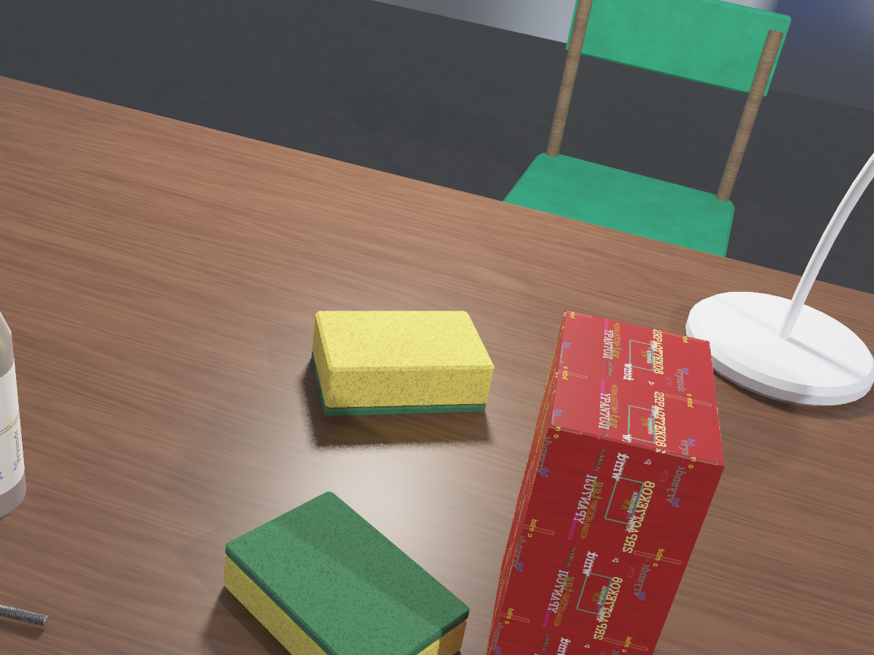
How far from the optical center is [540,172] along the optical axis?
209.1cm

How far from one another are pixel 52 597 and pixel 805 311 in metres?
0.615

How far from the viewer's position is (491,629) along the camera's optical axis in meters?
0.485

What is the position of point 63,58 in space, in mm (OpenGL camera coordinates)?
(-1364, 984, -3604)

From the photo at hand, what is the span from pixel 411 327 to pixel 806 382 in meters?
0.295

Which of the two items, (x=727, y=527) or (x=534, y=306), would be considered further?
(x=534, y=306)

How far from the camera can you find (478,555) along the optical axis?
546 millimetres

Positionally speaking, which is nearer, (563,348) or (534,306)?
(563,348)

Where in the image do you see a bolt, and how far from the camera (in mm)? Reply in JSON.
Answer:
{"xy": [23, 615], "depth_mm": 462}

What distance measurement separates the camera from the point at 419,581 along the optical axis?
0.485m

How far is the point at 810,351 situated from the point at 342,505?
16.61 inches

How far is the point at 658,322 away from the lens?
80.3 centimetres

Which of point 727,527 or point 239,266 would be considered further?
point 239,266

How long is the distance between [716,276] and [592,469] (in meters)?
0.551

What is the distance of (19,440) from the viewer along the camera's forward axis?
0.514 meters

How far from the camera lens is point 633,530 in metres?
0.397

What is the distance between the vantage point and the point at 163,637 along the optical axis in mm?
469

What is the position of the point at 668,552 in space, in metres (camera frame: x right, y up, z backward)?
(0.094, -0.091, -0.400)
